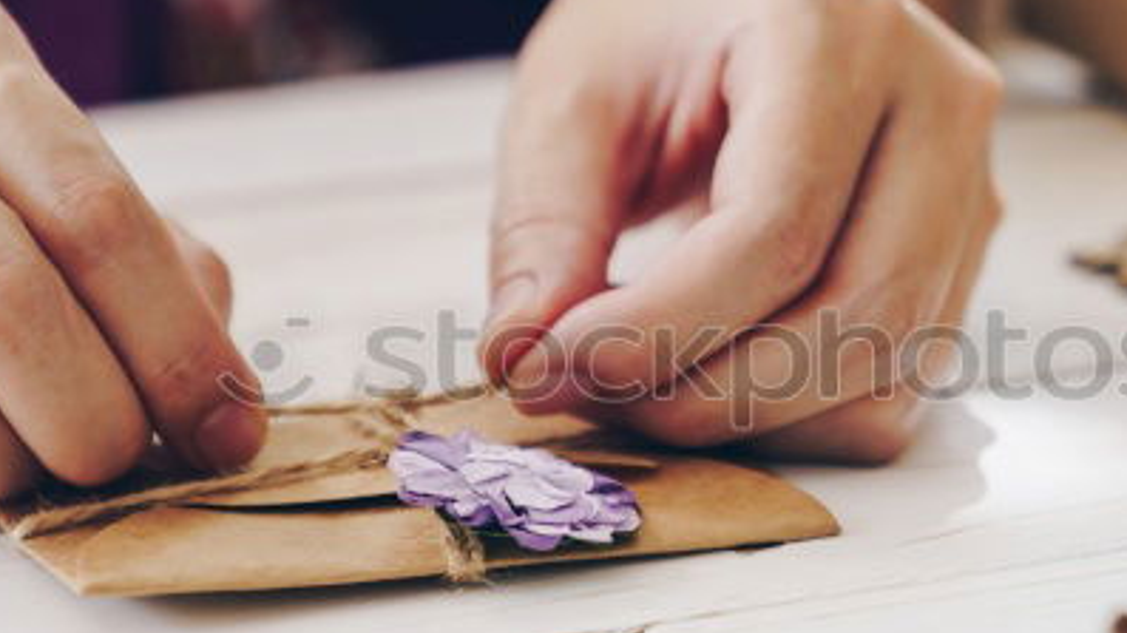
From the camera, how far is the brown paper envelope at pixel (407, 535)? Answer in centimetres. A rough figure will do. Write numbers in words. Seventy-four centimetres.
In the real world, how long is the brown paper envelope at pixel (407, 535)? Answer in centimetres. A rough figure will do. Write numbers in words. Fourteen centimetres.
